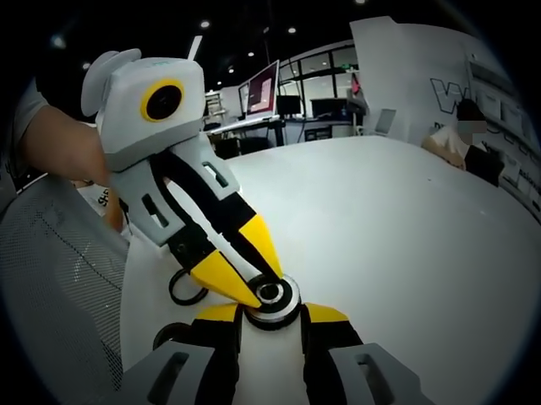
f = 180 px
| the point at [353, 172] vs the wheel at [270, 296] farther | point at [353, 172] |
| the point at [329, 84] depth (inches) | 104.3 |
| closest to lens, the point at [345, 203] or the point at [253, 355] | point at [253, 355] |
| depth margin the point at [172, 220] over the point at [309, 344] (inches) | 1.1 |
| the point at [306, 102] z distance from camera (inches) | 125.4 |
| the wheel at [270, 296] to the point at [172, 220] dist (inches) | 3.2 |
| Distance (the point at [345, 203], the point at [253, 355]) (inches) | 8.9 |
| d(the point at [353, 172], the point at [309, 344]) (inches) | 14.4 |
